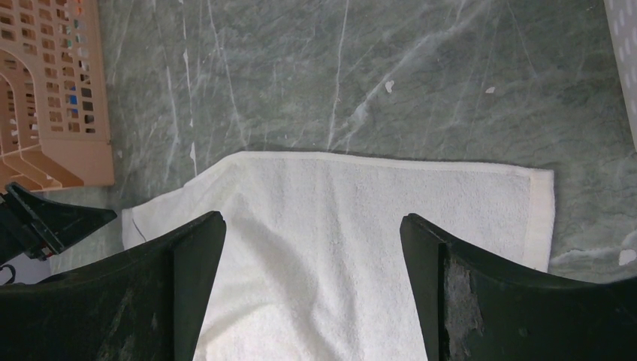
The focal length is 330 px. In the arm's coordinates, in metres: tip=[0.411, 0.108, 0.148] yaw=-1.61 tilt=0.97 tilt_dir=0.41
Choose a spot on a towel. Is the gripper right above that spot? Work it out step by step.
Towel: pixel (310, 301)
Going straight down, the gripper lands at: (408, 197)
Gap right in the picture ~ -0.100 m
Gap up in the picture ~ -0.109 m
Picture right, in the arm's axes = (cos(yaw), sin(yaw)) = (cos(-1.61), sin(-1.61)) = (-0.039, -0.999)
Picture up, in the arm's axes = (-sin(yaw), cos(yaw)) = (0.999, -0.039)
Move = gap right * picture right + gap up * picture up = -0.100 * (-0.039, -0.999) + (-0.109) * (0.999, -0.039) = (-0.105, 0.104) m
Goal = tip + move = (0.411, 0.108) + (-0.105, 0.104) = (0.306, 0.212) m
Length of the move = sqrt((-0.105)**2 + 0.104**2) = 0.148 m
Lined up (within 0.02 m)? 0.148 >= 0.02, so no
